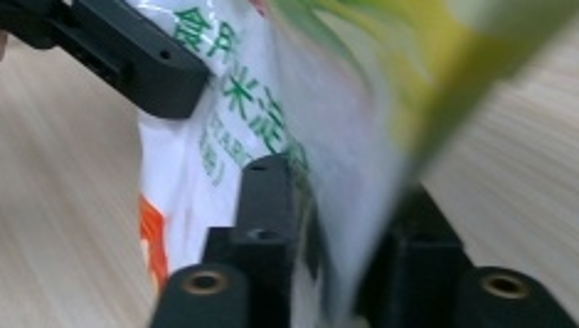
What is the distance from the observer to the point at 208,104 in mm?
145

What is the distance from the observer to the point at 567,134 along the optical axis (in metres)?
0.232

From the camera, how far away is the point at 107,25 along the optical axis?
0.135 meters

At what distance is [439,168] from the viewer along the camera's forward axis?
23.2 centimetres

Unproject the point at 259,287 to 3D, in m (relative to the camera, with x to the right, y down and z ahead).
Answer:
(-0.004, 0.017, 0.074)

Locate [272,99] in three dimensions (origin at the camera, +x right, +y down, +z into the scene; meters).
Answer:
(-0.004, -0.014, 0.114)

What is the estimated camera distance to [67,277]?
22.7 centimetres

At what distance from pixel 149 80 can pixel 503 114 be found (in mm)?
170

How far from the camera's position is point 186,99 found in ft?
0.468

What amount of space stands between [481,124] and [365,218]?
180 millimetres

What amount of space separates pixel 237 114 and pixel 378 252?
5.5 cm

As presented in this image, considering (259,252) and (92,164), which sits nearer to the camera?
(259,252)

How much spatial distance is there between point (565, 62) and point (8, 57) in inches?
13.09

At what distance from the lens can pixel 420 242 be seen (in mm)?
74

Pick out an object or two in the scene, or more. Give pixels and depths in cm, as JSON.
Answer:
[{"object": "bag", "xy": [264, 72], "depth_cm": 11.7}]

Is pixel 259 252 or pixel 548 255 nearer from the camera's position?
pixel 259 252

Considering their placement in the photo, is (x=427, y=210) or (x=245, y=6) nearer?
(x=427, y=210)

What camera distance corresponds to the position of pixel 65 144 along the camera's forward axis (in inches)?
11.17
